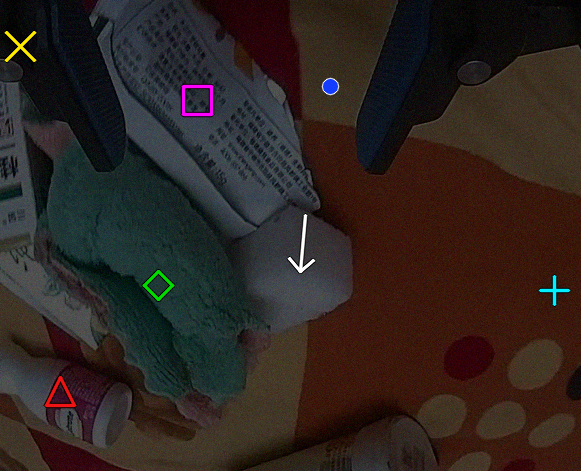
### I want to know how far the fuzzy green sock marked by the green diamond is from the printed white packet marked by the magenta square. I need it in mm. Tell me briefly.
The distance is about 71 mm.

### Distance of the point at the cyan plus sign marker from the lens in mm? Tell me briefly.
About 207 mm from the camera.

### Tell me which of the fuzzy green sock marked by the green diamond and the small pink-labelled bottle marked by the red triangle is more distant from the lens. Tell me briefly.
The small pink-labelled bottle, by depth.

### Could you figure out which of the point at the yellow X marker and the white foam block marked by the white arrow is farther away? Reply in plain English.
The white foam block marked by the white arrow, by depth.

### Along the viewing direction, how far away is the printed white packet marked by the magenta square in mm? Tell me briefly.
That's 169 mm.

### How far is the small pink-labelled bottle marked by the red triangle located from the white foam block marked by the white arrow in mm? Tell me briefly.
I get 203 mm.

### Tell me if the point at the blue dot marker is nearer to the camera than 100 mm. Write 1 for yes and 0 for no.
0

